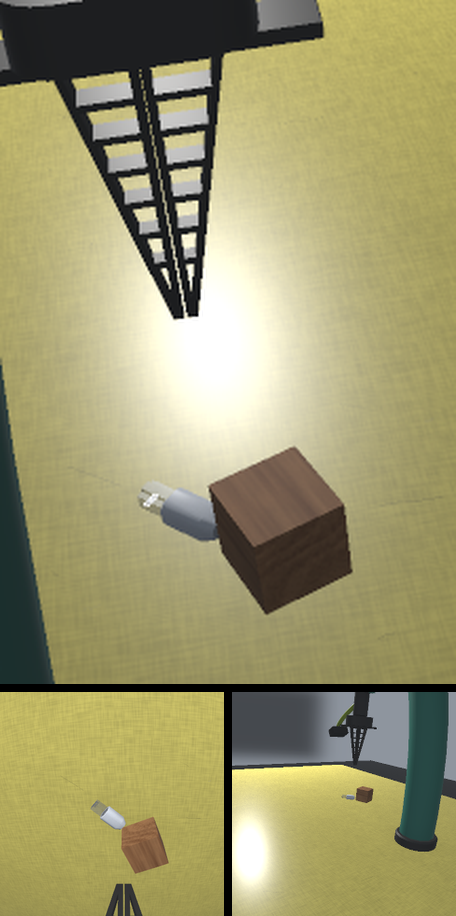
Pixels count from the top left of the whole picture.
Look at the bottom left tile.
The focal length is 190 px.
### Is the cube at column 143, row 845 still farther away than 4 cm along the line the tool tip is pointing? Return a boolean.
True

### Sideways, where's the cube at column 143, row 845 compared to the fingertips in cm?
With respect to the gripper tips, the lateral displacement of the cube at column 143, row 845 is 2.0 cm right.

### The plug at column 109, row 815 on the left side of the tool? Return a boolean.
True

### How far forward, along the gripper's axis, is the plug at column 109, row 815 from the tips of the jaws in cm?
Measured along the approach axis, the fingertips are short of the plug at column 109, row 815 by 9.7 cm.

